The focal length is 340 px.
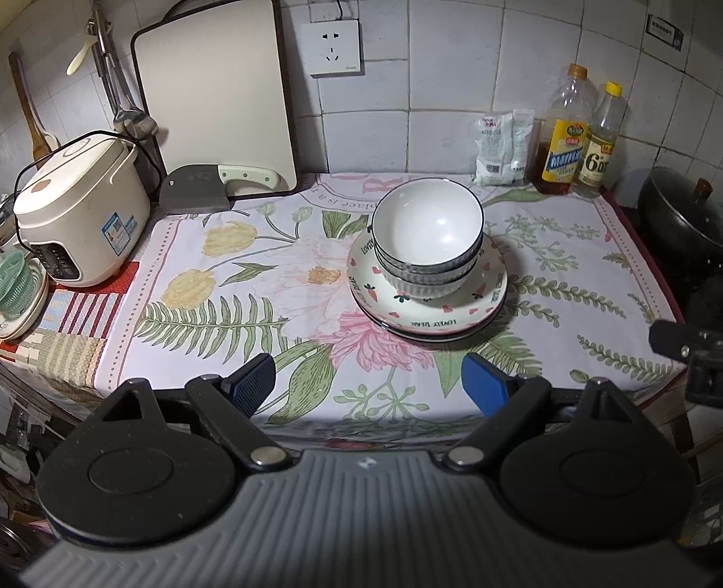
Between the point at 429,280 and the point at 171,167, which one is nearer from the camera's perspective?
the point at 429,280

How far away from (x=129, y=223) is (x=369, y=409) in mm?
506

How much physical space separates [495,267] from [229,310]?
354mm

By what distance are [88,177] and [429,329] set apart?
0.54m

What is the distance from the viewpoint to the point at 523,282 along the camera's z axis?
0.44 m

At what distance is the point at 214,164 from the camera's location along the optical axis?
0.53 meters

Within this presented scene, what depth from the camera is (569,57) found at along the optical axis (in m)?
0.41

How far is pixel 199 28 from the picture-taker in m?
0.37

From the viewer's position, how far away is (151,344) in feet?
1.31

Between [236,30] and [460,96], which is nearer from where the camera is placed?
[236,30]

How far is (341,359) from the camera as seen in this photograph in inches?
15.04

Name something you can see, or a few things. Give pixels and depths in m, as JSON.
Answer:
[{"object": "rice cooker", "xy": [81, 203], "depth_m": 0.368}, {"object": "cutting board", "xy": [217, 95], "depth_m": 0.453}]

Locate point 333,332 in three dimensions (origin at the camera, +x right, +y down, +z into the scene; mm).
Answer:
(-38, 64, 406)

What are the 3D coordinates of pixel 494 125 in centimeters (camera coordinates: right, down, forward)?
(22.2, -26.3, 50.5)

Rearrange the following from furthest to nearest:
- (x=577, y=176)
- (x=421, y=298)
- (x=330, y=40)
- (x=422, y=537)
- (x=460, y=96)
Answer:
(x=577, y=176) > (x=460, y=96) > (x=330, y=40) > (x=421, y=298) > (x=422, y=537)

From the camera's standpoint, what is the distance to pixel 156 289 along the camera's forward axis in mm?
459

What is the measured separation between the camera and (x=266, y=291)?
0.45 m

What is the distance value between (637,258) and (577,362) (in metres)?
0.28
